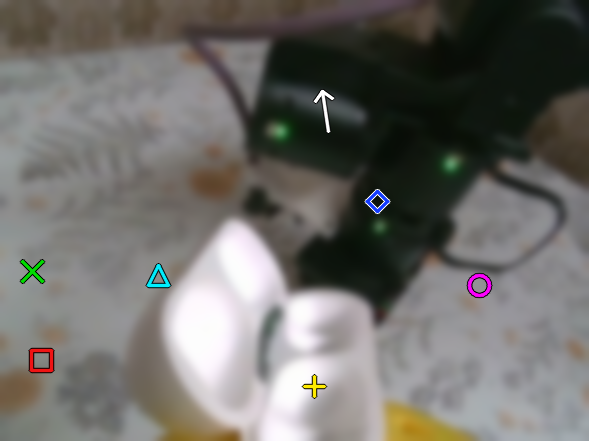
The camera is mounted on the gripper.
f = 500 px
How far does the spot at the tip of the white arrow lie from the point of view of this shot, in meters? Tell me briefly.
Estimated at 0.238 metres.
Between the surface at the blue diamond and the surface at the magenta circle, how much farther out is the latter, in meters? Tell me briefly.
Depth difference is 0.198 metres.
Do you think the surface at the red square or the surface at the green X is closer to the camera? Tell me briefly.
the surface at the red square
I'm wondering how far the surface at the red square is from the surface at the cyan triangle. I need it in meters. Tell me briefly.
Looks like 0.105 metres.
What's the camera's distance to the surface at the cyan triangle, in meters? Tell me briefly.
I'd estimate 0.387 metres.
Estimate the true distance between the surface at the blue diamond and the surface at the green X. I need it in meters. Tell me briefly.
Estimated: 0.254 metres.
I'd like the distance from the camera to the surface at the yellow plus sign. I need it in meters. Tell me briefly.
Close to 0.083 metres.
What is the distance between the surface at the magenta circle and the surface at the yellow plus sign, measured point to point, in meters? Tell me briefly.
Just about 0.434 metres.
